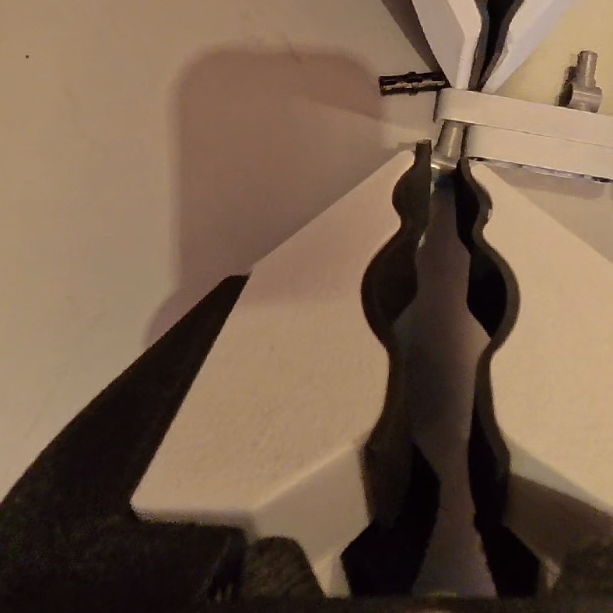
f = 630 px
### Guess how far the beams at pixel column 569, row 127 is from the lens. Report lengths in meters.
0.136 meters

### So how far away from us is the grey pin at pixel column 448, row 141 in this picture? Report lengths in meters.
0.144 meters

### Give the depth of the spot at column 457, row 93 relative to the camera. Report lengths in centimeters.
14.0 centimeters

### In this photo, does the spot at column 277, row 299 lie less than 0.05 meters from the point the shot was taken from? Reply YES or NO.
NO

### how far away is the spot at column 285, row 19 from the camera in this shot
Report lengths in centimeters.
15.0 centimeters

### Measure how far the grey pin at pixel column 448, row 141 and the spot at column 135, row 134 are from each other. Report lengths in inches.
2.9 inches

